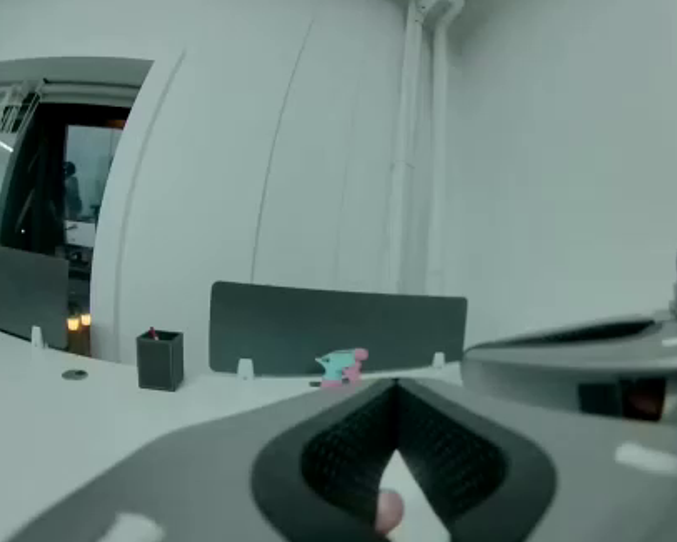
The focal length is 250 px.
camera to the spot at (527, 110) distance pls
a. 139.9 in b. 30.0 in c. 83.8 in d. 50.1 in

b.

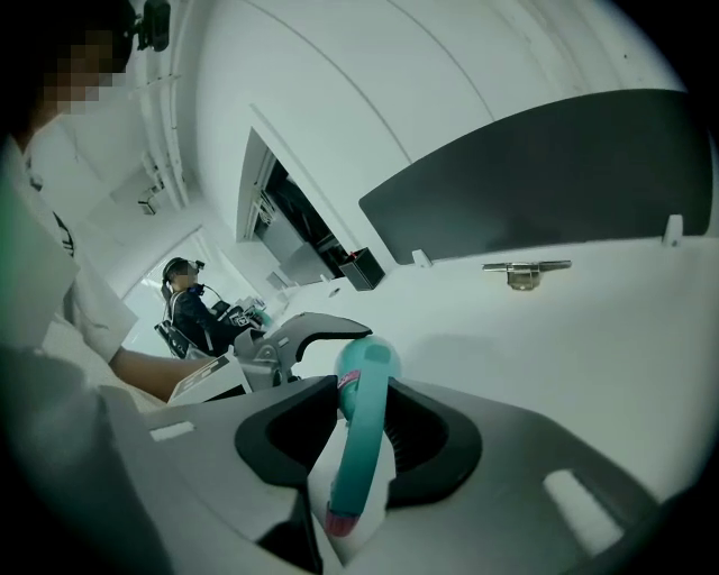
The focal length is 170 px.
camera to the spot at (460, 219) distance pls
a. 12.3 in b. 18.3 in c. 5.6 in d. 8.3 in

a.

